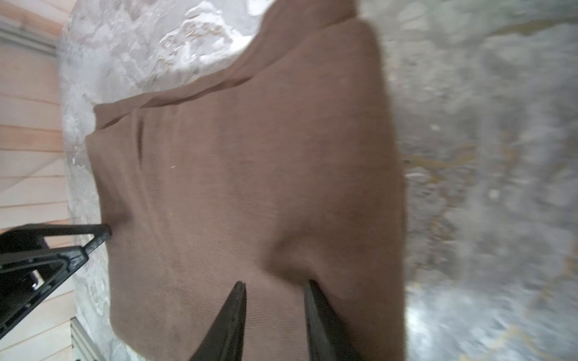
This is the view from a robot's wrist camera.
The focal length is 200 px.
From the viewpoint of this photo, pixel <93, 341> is 47 centimetres away.
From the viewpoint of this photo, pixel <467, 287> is 10 centimetres away.
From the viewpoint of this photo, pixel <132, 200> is 19 centimetres away.
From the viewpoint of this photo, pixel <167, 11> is 23 centimetres away.
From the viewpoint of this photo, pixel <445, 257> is 10 centimetres away.
